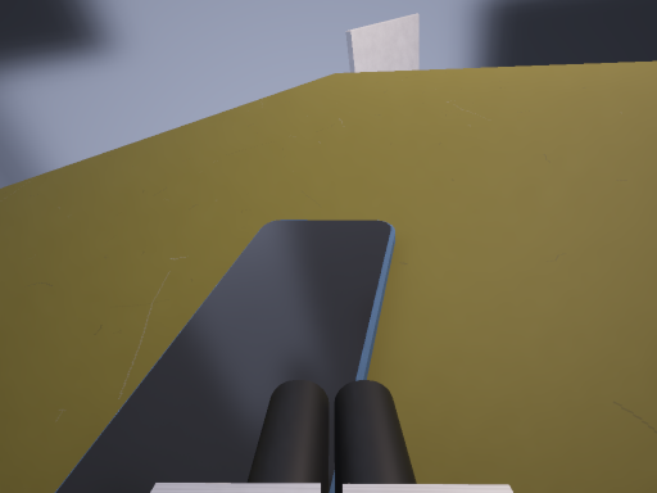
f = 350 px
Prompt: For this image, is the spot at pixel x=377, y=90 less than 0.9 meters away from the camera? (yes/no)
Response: Yes.

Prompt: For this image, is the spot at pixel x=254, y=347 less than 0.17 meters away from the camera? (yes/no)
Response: Yes.

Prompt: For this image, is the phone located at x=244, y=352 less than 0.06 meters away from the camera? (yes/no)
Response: No.

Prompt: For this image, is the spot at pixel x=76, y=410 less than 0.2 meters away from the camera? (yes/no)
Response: Yes.

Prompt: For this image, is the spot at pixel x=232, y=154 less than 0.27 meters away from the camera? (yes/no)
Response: No.

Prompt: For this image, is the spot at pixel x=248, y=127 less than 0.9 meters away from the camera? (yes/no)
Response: Yes.

